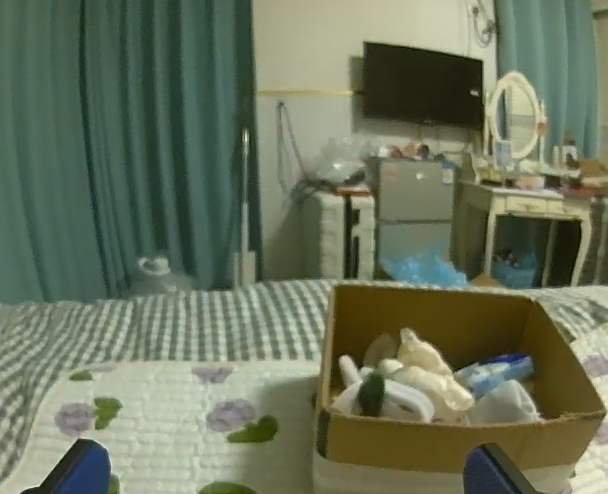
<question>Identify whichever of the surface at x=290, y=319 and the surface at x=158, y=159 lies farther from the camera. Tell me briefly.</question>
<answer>The surface at x=158, y=159 is deeper.</answer>
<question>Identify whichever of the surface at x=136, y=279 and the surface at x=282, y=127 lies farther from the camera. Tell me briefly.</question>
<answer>The surface at x=282, y=127 is deeper.</answer>
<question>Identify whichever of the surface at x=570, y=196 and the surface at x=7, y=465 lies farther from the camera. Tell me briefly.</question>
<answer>The surface at x=570, y=196 is deeper.</answer>
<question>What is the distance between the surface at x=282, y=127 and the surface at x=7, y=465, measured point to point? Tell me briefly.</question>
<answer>They're about 2.11 meters apart.</answer>
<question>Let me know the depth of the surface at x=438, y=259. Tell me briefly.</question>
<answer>Looks like 1.71 meters.</answer>
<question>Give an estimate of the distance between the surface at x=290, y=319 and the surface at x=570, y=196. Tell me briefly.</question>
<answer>approx 2.15 meters</answer>
